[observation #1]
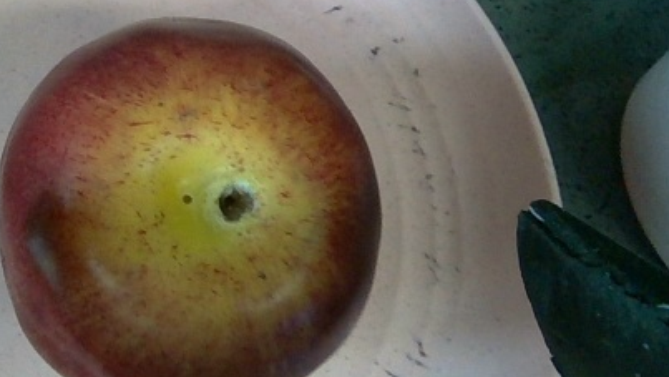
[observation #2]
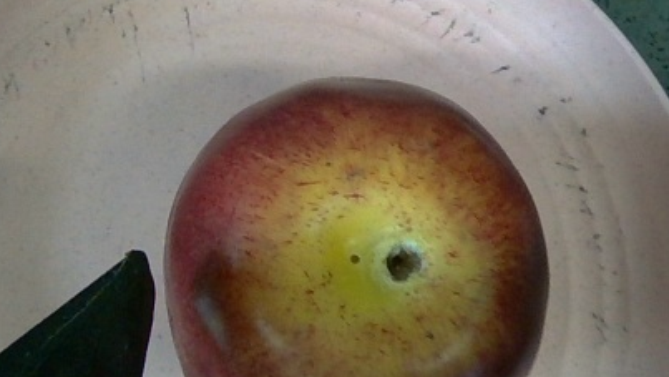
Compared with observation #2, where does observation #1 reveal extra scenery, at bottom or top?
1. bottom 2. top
1
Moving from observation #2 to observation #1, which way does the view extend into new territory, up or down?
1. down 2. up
1
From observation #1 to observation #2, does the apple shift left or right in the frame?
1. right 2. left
1
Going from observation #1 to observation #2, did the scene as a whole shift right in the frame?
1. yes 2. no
1
